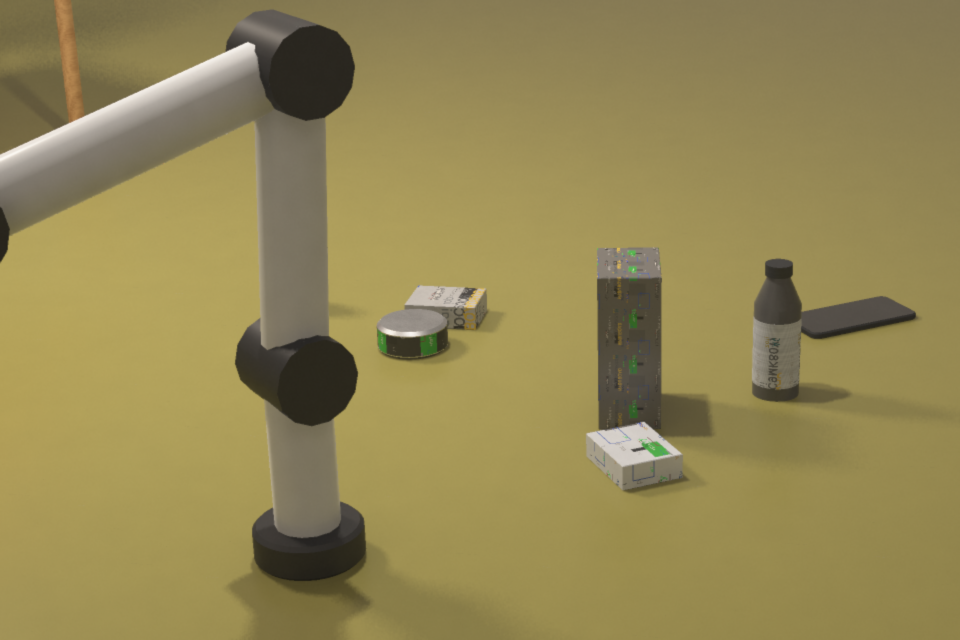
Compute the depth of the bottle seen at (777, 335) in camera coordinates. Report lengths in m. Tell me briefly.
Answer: 1.89 m, roughly.
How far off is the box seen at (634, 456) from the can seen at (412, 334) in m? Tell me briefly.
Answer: They're about 0.41 m apart.
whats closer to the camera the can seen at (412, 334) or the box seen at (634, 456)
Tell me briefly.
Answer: Closer: the box
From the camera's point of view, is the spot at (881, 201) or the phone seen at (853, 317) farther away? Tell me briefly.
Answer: That would be the spot at (881, 201).
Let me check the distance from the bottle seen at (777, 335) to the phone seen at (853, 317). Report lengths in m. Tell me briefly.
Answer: Roughly 0.27 m in a straight line.
